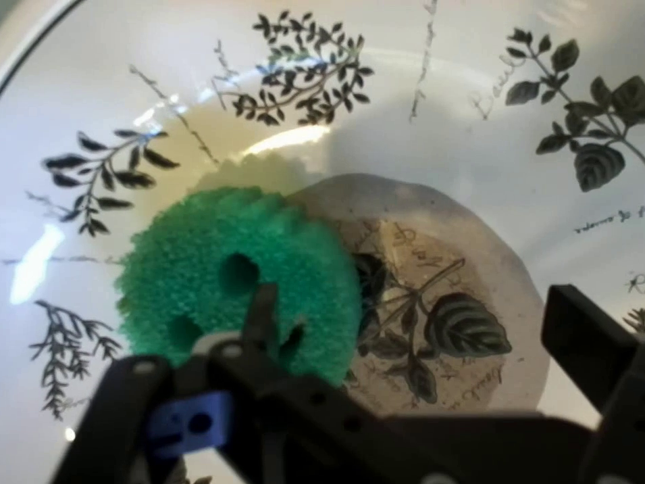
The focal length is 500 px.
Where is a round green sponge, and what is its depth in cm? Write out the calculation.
Pixel: (192, 236)
Edge pixels: (122, 263), (361, 295)
Size in the image = √((361 − 122)² + (295 − 263)²) = 241 px
Actual size ≈ 9.1 cm
Depth = focal length × actual size / size in the image = 500 × 9.1 / 241 = 18.9 cm
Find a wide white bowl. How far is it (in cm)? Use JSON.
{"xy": [440, 149], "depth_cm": 19.0}
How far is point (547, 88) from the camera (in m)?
0.16
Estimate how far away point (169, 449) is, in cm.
11.1
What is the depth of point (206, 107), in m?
0.20
